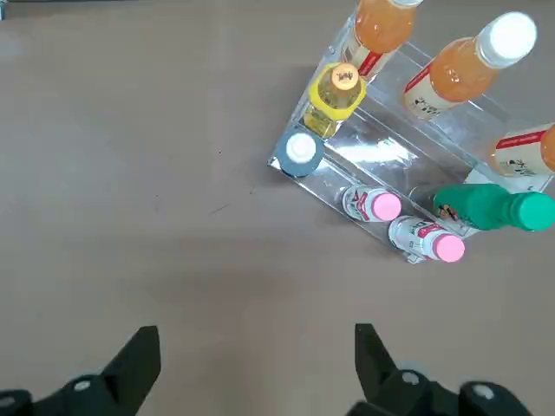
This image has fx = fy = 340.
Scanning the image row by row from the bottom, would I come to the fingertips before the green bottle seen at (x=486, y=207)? Yes.
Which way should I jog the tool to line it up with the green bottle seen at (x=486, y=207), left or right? Right.
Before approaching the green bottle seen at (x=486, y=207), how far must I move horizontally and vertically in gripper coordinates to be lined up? 10.9 inches to the right and 1.0 inches up.
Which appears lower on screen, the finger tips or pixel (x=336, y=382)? Pixel (x=336, y=382).
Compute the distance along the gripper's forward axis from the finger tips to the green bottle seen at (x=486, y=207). 11.1 inches.
